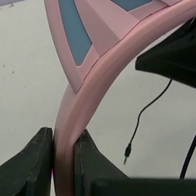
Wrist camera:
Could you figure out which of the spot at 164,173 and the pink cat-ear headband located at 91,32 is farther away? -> spot at 164,173
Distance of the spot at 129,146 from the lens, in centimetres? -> 59.0
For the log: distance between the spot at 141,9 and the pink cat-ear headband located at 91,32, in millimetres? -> 20
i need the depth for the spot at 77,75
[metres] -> 0.113
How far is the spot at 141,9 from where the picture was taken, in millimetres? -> 109
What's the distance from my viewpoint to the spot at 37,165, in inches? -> 3.7
